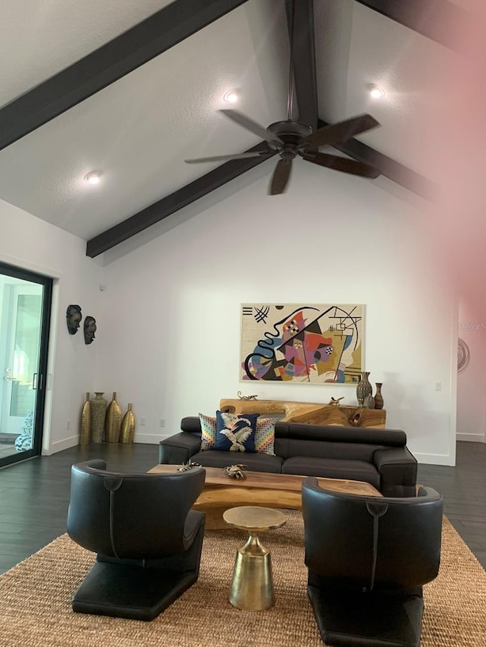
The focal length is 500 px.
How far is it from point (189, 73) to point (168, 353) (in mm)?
3816

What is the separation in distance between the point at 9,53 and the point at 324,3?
261 centimetres

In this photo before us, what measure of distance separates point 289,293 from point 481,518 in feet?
12.2

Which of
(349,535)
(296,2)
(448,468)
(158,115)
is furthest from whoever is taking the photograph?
(448,468)

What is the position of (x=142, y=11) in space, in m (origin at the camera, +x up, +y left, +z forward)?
(2.37, 0.77, 3.78)

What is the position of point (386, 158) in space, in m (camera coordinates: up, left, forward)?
(2.11, -1.83, 6.34)

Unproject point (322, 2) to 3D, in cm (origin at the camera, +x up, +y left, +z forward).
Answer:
(276, -68, 428)

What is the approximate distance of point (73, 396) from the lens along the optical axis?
6.78m

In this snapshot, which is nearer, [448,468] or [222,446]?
[222,446]

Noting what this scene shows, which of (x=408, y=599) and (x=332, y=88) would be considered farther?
(x=332, y=88)

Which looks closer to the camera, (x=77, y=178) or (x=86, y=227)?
(x=77, y=178)

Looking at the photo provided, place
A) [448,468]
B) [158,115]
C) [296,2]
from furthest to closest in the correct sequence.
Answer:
[448,468]
[158,115]
[296,2]

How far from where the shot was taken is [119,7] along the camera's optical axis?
3651 mm

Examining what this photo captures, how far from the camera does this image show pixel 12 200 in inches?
208

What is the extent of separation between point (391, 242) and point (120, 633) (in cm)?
581

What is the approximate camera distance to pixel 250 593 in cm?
258

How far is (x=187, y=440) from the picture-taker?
185 inches

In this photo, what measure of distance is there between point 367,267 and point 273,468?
11.7 ft

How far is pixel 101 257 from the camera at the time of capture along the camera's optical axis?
24.4 ft

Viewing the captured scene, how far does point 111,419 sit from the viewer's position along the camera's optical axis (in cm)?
706

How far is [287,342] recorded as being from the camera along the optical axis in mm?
6887

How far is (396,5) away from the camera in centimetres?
371

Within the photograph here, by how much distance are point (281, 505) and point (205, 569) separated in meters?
0.74
